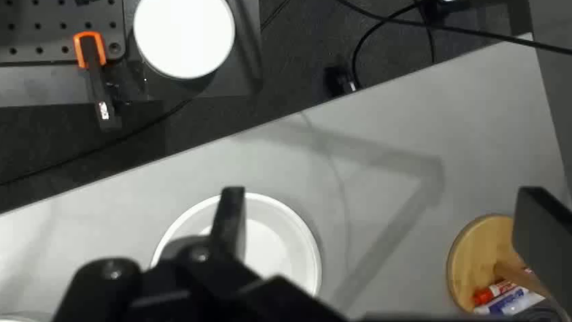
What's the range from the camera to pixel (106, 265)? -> 109 mm
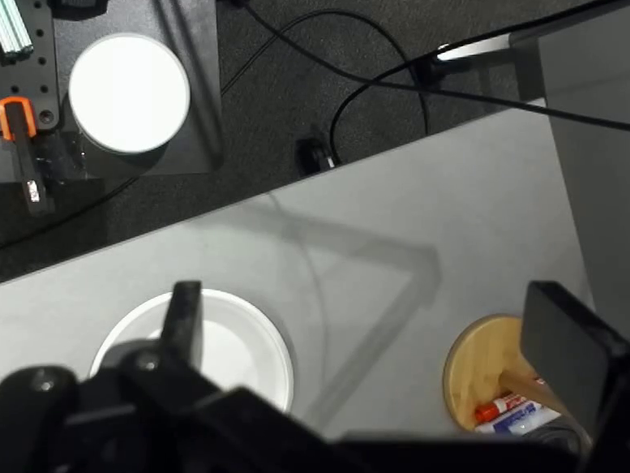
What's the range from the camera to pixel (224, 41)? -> 1434 mm
